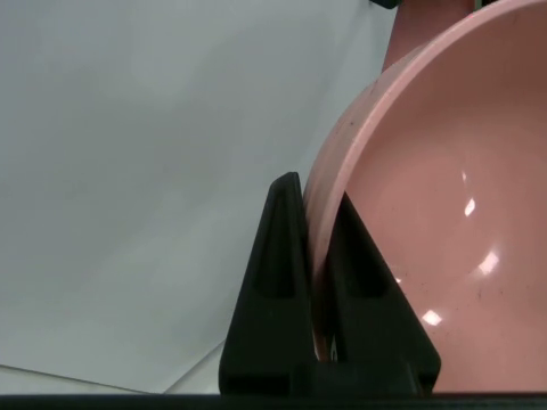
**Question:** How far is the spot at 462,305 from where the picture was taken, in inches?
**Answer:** approximately 6.6 in

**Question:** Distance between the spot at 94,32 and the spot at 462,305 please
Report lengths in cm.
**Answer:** approximately 20.1 cm

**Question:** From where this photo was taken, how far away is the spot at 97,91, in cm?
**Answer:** approximately 17.6 cm

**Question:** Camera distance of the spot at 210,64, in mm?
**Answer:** approximately 211 mm

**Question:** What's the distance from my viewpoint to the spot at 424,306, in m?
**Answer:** approximately 0.164 m

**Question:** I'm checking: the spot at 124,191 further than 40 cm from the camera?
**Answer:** no

